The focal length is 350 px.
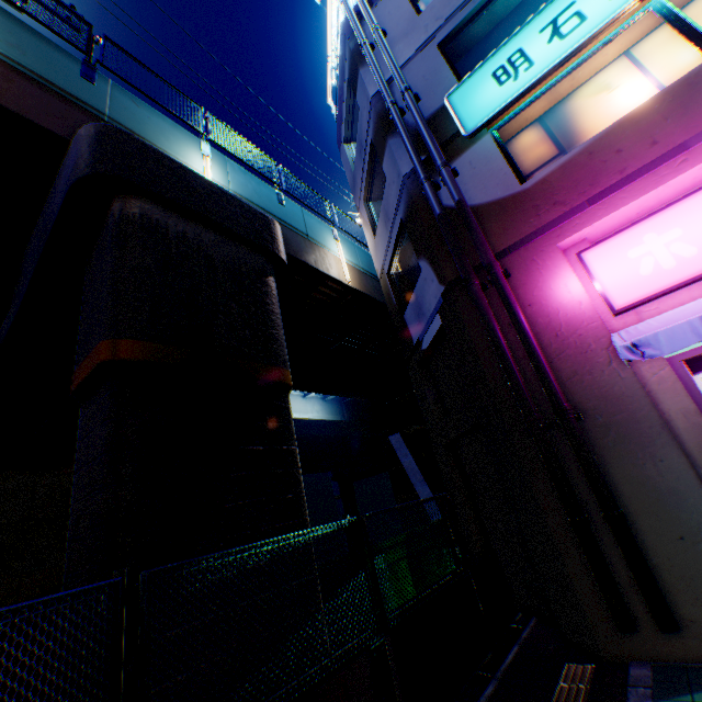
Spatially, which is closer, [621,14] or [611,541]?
[611,541]

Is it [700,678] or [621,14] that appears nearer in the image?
[700,678]

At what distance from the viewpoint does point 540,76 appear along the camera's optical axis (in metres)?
6.20

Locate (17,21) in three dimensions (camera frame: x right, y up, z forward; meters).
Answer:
(-6.18, 6.10, 6.49)

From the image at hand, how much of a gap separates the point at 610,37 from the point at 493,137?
2.10 meters

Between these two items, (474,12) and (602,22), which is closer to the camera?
(602,22)

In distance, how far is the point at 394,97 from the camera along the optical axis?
8.62 m

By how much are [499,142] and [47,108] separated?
334 inches

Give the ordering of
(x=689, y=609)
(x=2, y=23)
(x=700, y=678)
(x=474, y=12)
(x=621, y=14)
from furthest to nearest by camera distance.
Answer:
1. (x=474, y=12)
2. (x=2, y=23)
3. (x=621, y=14)
4. (x=689, y=609)
5. (x=700, y=678)

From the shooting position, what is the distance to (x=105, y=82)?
752cm

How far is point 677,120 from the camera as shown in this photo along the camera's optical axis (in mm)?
4914

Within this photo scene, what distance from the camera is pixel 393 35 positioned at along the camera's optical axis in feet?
29.8

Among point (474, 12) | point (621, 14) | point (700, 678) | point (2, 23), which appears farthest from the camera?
point (474, 12)

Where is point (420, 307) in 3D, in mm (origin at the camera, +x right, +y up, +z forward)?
(1637, 1018, 8250)

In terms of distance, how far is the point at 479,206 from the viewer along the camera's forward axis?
6.59m

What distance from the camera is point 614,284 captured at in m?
5.08

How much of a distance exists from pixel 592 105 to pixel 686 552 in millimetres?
7067

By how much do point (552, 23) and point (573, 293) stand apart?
16.6 ft

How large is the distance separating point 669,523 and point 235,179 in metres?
11.2

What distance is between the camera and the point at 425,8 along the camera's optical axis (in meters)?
9.42

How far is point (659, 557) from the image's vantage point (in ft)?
13.8

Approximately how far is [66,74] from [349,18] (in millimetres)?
7427

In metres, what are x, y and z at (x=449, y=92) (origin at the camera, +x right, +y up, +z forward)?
(2.08, 5.46, 7.43)
